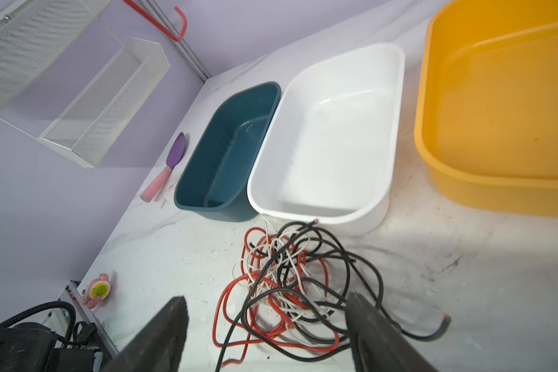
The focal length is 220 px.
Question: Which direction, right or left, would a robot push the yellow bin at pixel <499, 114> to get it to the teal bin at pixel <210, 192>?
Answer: Left

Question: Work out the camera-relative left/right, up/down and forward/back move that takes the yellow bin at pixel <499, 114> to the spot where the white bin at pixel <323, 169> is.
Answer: Left by 6.2 inches, down by 1.9 inches, forward by 3.3 inches

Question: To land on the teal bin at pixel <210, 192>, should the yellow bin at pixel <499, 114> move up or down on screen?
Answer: Down

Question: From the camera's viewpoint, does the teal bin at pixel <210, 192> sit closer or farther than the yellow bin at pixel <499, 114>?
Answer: Farther

